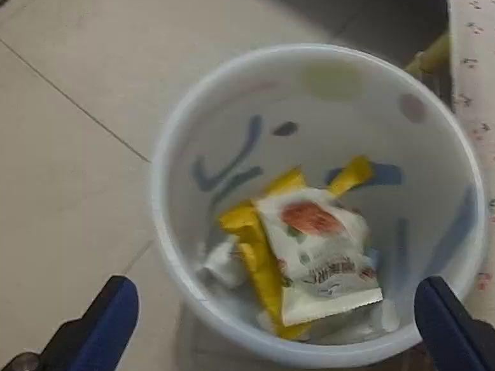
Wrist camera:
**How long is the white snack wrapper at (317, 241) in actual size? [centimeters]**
9.0 centimeters

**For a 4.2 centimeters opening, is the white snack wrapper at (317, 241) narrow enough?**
no

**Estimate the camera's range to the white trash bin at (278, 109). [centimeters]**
27.9 centimeters

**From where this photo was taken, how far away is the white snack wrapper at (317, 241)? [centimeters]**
25.5 centimeters

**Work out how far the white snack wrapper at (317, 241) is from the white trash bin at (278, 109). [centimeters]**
9.7 centimeters

